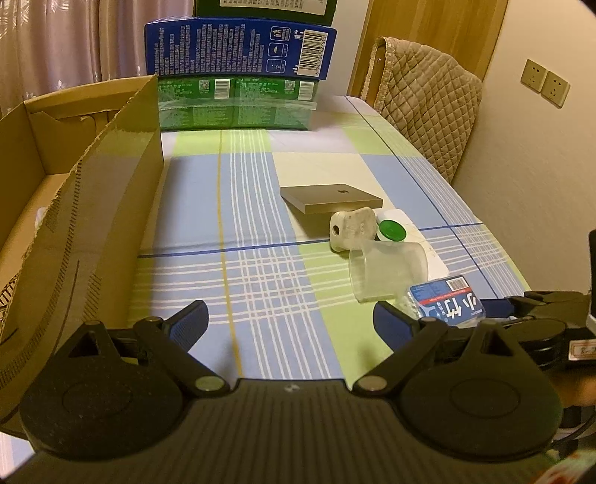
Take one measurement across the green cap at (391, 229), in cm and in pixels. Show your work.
True size ≈ 2.9 cm
Endpoints: (380, 222), (404, 238)
Size in the image = √((404 − 380)² + (238 − 222)²) = 29 px
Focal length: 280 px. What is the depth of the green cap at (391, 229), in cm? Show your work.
Distance from the camera = focal length × true size / size in the image = 280 × 2.9 / 29 = 28.0 cm
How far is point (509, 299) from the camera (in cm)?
19.3
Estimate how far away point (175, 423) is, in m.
0.044
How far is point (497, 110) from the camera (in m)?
0.647
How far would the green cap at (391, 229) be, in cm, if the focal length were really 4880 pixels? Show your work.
Distance from the camera = focal length × true size / size in the image = 4880 × 2.9 / 29 = 488.0 cm
